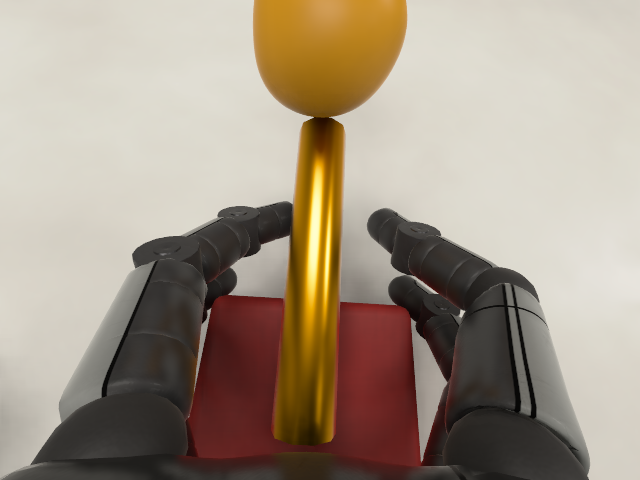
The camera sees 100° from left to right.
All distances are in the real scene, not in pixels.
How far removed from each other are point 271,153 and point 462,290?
17.9 cm

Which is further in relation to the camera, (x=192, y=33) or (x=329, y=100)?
(x=192, y=33)

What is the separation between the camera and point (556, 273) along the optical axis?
0.19 metres

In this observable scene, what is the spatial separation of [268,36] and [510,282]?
0.313 feet

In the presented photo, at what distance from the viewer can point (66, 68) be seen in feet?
0.81

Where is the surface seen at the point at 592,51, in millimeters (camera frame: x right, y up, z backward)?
(280, 194, -279)

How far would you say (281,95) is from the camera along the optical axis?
88 millimetres

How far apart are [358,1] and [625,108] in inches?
13.04

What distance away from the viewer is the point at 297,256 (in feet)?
0.30

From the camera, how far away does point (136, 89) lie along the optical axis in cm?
23.8

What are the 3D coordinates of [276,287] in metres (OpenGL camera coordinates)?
(-0.028, -0.031, -0.176)

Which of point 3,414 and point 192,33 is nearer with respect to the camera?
point 3,414

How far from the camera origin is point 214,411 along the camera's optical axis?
0.335ft

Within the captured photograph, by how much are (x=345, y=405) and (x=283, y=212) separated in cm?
8.1

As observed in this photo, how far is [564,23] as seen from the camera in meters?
0.30

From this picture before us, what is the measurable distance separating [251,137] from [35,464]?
0.22 m

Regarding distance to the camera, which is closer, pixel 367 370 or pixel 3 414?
pixel 367 370

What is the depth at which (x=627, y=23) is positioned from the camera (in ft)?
0.98

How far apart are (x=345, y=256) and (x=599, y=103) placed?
0.28 metres

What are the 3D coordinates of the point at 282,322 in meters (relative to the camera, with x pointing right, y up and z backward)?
(-0.013, -0.028, -0.091)

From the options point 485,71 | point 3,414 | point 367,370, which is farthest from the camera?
point 485,71

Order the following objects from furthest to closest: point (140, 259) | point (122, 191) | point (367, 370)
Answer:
point (122, 191)
point (367, 370)
point (140, 259)

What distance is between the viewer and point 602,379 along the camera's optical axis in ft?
0.53
